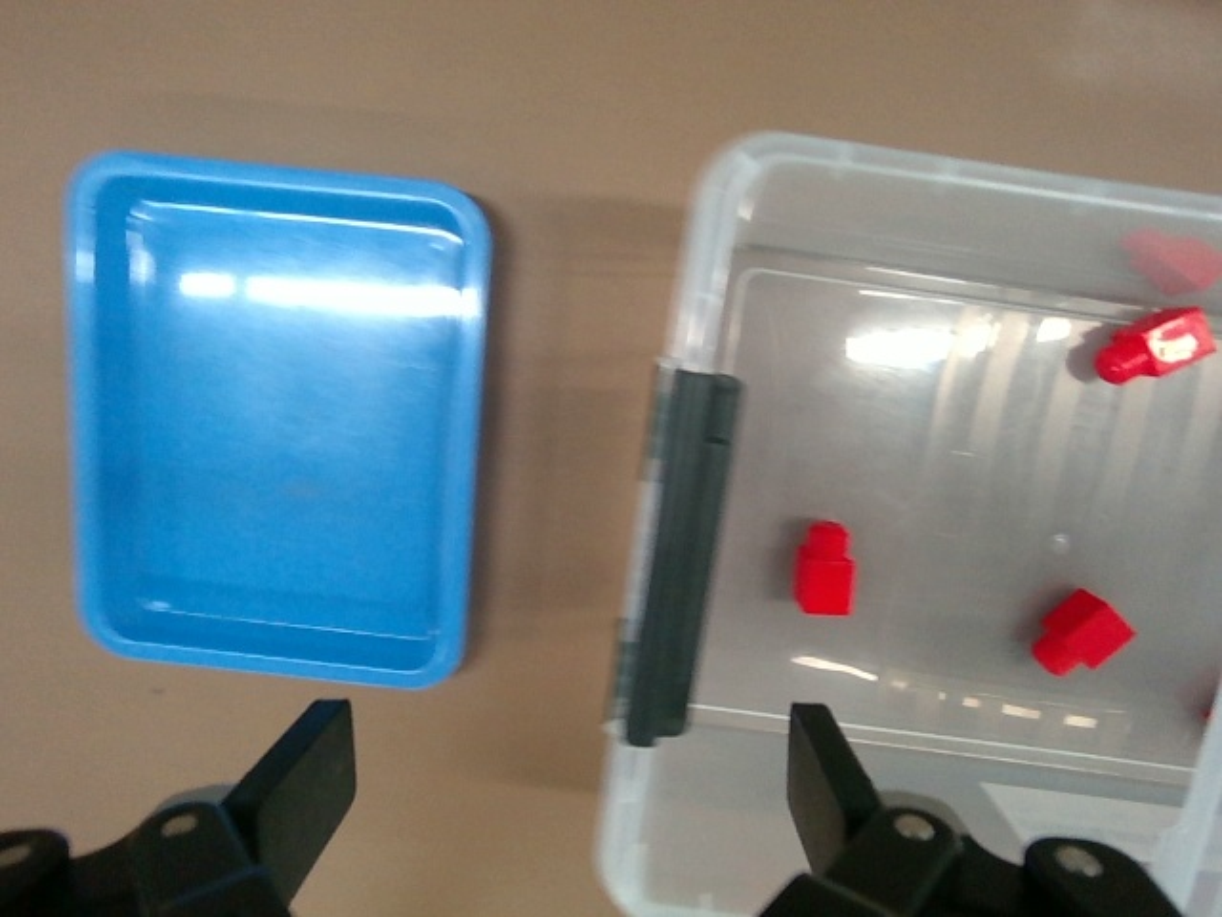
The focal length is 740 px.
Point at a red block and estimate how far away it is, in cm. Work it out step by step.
Position in the image: (1083, 629)
Endpoints: (1047, 669), (1110, 606)
Span in pixels = √((1110 − 1047)² + (669 − 606)²) = 89 px
Physical span ≈ 5.9 cm
Distance = focal length × physical span / span in pixels = 740 × 5.9 / 89 = 49.1 cm
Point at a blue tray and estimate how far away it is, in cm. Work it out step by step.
Position in the image: (277, 323)
Endpoints: (250, 669), (283, 169)
Span in pixels = √((283 − 250)² + (669 − 169)²) = 501 px
Physical span ≈ 32.7 cm
Distance = focal length × physical span / span in pixels = 740 × 32.7 / 501 = 48.3 cm
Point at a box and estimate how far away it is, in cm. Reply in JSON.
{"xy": [898, 316], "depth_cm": 48.0}
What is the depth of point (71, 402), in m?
0.50
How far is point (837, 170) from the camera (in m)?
0.31
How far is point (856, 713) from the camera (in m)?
0.53
